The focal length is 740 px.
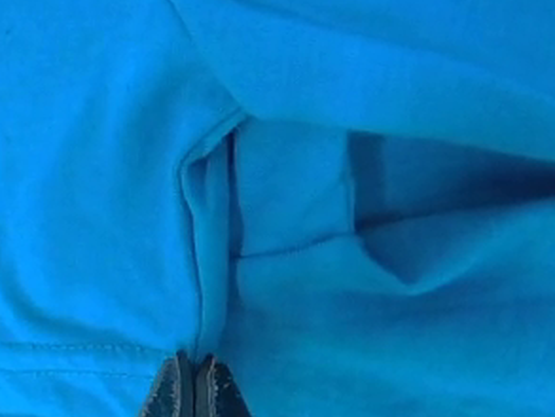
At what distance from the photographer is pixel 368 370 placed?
0.459 ft

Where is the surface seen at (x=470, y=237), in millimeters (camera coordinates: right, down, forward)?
(31, 5, 124)

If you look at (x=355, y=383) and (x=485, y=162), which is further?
(x=355, y=383)

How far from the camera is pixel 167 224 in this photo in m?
0.140

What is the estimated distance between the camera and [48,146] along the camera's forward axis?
0.483ft

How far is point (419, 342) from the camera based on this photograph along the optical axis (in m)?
0.133

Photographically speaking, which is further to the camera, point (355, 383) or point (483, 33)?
point (355, 383)

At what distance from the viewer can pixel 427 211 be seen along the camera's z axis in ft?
0.427

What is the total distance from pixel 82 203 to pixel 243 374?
0.156 feet

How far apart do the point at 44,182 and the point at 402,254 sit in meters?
0.073

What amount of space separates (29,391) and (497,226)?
11.0 cm

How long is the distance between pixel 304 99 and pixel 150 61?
31 mm

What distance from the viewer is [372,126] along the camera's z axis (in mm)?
120

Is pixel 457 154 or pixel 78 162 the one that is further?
pixel 78 162

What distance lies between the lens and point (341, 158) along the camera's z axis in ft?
0.418

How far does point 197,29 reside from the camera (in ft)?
0.417

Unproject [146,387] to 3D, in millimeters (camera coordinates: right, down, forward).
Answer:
(-28, 38, 154)

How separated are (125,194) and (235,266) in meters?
0.026

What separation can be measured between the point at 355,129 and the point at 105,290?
6.1 centimetres

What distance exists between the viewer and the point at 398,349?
135mm

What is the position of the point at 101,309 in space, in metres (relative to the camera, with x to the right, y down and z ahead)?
(-0.037, 0.021, 0.152)
